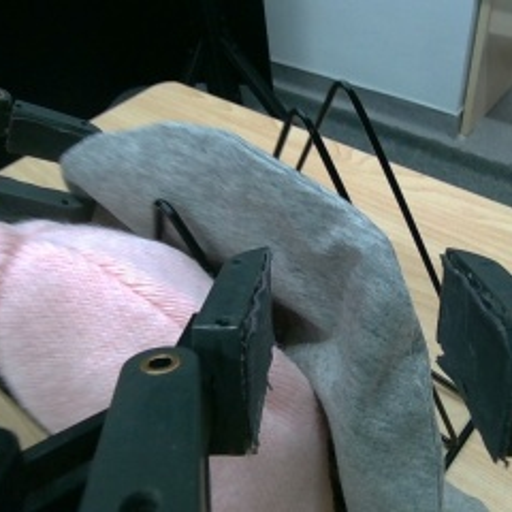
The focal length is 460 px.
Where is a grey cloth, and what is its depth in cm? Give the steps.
Position in the image: (250, 205)
Endpoints: (156, 127), (441, 459)
Apparent span = √((441 - 156)² + (459 - 127)²) = 438 px
Physical span ≈ 13.2 cm
Depth = focal length · physical span / apparent span = 460 · 13.2 / 438 = 13.9 cm
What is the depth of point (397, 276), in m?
0.12
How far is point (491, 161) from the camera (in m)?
1.34
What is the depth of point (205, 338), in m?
0.07
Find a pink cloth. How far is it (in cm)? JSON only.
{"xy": [65, 295], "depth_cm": 10.7}
